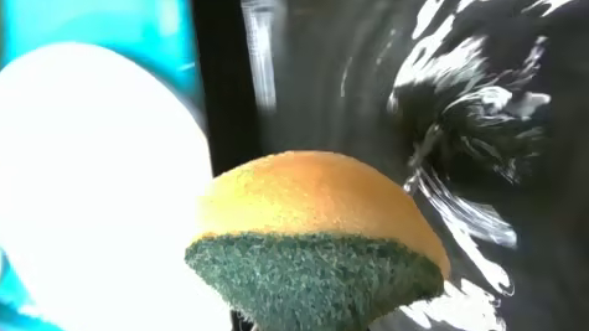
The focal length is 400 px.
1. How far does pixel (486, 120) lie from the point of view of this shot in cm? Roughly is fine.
It's about 14 cm away.
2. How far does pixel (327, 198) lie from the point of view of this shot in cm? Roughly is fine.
It's about 7 cm away.
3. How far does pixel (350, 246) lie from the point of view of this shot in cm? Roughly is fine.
It's about 6 cm away.
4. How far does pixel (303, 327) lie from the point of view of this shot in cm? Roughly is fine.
It's about 7 cm away.
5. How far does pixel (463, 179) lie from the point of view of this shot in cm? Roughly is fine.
It's about 15 cm away.
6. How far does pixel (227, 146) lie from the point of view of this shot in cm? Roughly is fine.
It's about 16 cm away.
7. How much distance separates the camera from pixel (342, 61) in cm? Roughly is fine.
About 16 cm from the camera.
